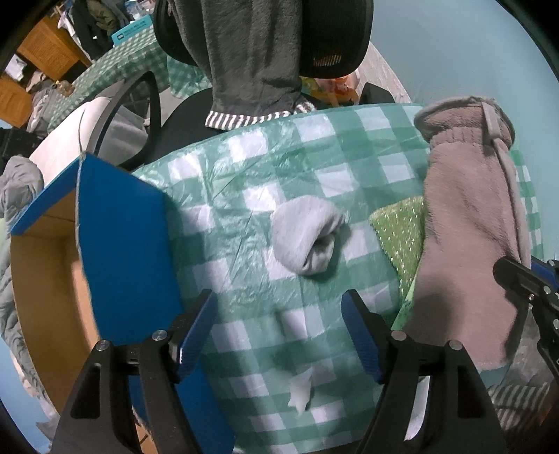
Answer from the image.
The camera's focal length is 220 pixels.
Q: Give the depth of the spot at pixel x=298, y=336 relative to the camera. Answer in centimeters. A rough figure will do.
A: Looks like 18 centimeters.
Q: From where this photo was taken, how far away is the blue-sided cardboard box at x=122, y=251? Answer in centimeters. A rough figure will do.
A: Its depth is about 12 centimeters.
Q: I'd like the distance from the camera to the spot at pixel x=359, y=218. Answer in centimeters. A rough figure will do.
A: That's 19 centimeters.
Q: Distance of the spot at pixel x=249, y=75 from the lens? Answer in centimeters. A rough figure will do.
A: 38 centimeters.
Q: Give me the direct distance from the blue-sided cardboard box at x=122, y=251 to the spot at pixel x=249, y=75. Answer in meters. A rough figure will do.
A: About 0.45 meters apart.
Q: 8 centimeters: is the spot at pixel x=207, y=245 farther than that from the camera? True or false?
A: True.
